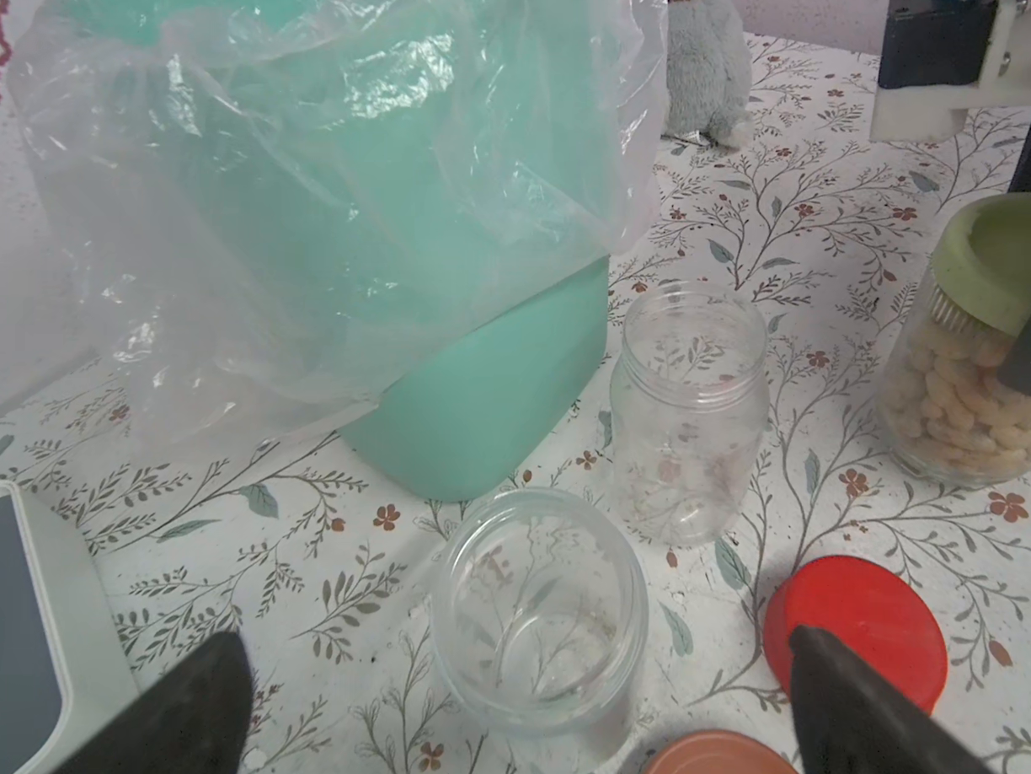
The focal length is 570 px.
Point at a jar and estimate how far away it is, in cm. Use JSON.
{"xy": [969, 433], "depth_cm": 27.0}
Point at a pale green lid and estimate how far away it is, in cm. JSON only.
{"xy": [1007, 236], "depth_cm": 26.0}
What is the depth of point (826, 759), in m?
0.08
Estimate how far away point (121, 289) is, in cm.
18.1
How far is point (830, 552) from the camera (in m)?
0.30
